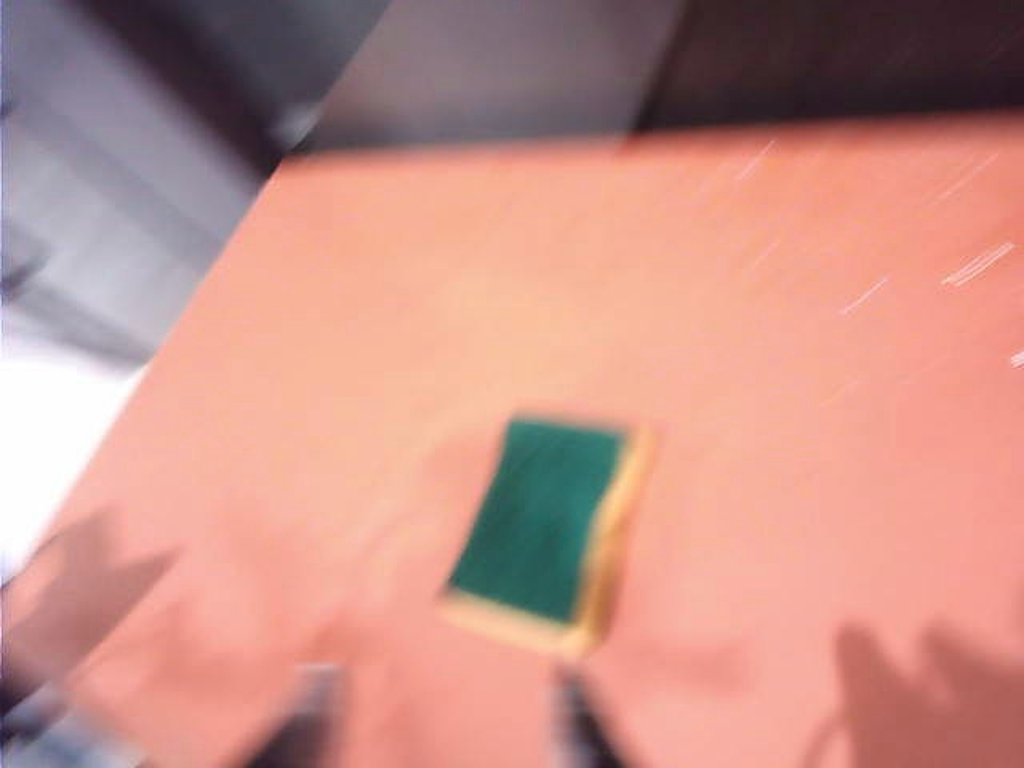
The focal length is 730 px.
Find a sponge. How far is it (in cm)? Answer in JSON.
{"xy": [544, 530], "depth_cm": 33.2}
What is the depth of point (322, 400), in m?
0.486
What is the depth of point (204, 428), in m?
0.528
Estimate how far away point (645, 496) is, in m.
0.349
